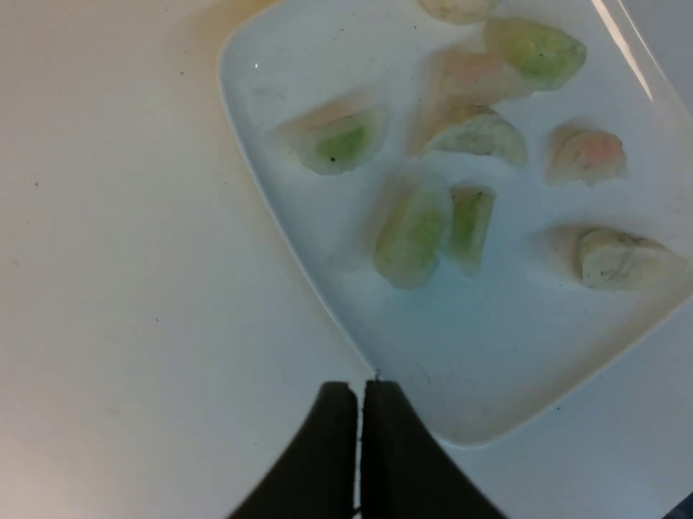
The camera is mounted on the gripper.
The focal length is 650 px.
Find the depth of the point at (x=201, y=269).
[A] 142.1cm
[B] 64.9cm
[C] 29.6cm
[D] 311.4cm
[C] 29.6cm
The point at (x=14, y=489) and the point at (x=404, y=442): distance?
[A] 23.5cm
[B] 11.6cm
[A] 23.5cm
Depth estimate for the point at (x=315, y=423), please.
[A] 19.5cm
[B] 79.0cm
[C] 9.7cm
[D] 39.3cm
[C] 9.7cm
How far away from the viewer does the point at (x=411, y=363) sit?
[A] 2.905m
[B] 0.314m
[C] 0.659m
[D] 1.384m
[B] 0.314m
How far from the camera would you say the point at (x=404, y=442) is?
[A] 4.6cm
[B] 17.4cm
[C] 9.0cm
[C] 9.0cm
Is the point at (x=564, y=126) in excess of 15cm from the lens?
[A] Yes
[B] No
[A] Yes
